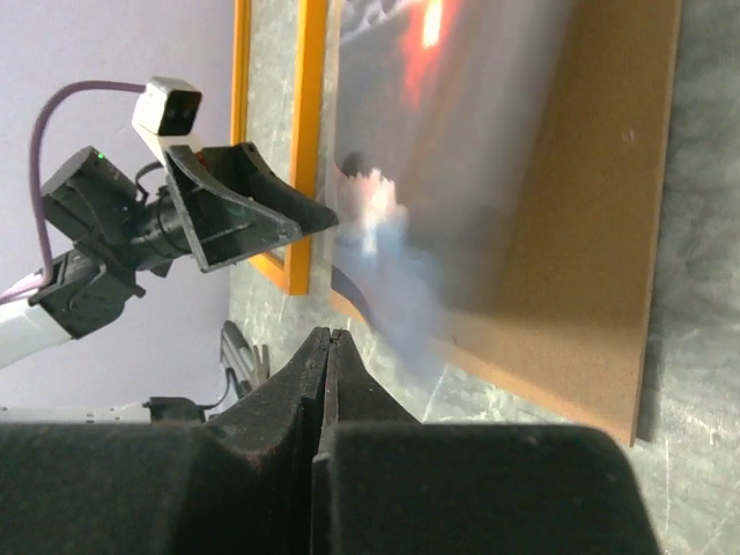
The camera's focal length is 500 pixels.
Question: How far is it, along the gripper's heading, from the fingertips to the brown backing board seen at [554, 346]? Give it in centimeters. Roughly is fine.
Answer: About 4 centimeters, forward only.

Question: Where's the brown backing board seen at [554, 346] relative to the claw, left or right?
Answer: Right, I think.

